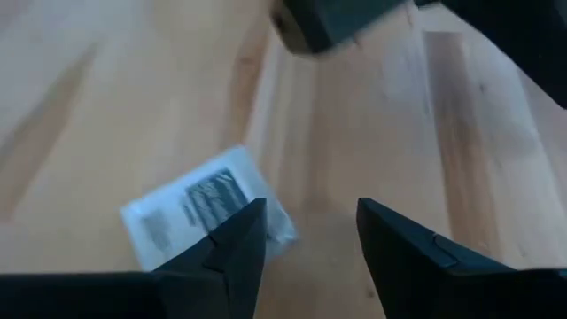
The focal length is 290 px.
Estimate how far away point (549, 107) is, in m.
0.132
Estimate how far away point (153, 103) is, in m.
0.144
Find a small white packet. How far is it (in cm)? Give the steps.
Position in the image: (172, 217)
Opposite edges: (140, 263), (272, 192)
Apparent span = √((272 − 140)² + (263 − 192)²) = 150 px
Actual span ≈ 5.6 cm
Distance = focal length × actual span / apparent span = 290 × 5.6 / 150 = 10.8 cm
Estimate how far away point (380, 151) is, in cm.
12.6
